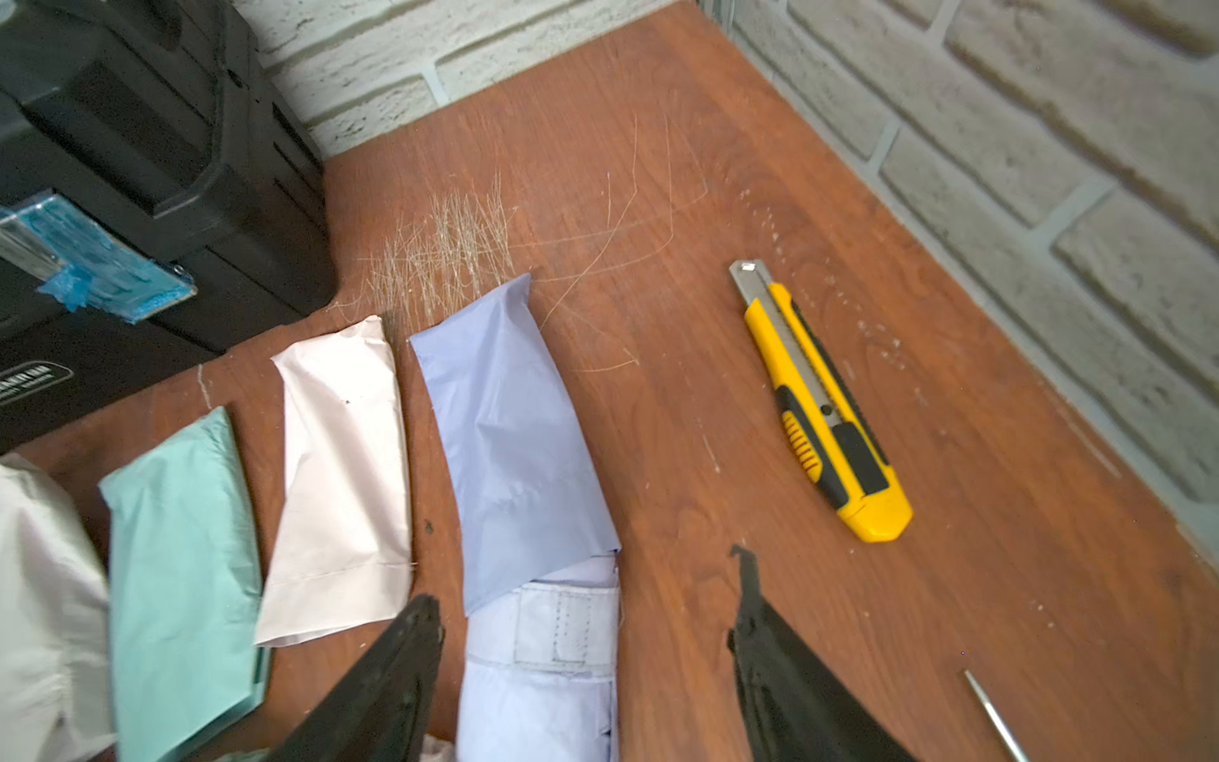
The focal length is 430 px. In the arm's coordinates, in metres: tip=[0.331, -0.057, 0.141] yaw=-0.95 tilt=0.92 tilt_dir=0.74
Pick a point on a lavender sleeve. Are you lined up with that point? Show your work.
Lavender sleeve: at (508, 429)
Going straight down, the gripper lands at: (637, 607)
Error right in the picture: about -0.060 m
Error up in the picture: about 0.077 m
Picture right, in the arm's axes = (cos(yaw), sin(yaw)) = (cos(-0.95), sin(-0.95)) = (0.582, -0.813)
Picture up, in the arm's axes = (-sin(yaw), cos(yaw)) = (0.813, 0.582)
Move = error right * picture right + error up * picture up = -0.060 * (0.582, -0.813) + 0.077 * (0.813, 0.582) = (0.028, 0.094) m
New position = tip + move = (0.331, -0.057) + (0.028, 0.094) = (0.359, 0.037) m
Length of the move = sqrt(0.028^2 + 0.094^2) = 0.098 m
Lined up (within 0.02 m)? 0.098 >= 0.02, so no
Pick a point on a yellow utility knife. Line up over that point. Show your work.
Yellow utility knife: at (825, 409)
Going straight down, the gripper lands at: (637, 607)
Error right in the picture: about 0.103 m
Error up in the picture: about 0.087 m
Picture right, in the arm's axes = (cos(yaw), sin(yaw)) = (cos(-0.95), sin(-0.95)) = (0.582, -0.813)
Picture up, in the arm's axes = (-sin(yaw), cos(yaw)) = (0.813, 0.582)
Move = error right * picture right + error up * picture up = 0.103 * (0.582, -0.813) + 0.087 * (0.813, 0.582) = (0.131, -0.033) m
New position = tip + move = (0.331, -0.057) + (0.131, -0.033) = (0.462, -0.090) m
Length of the move = sqrt(0.131^2 + (-0.033)^2) = 0.135 m
Already lined up (within 0.02 m)? 0.135 >= 0.02, so no
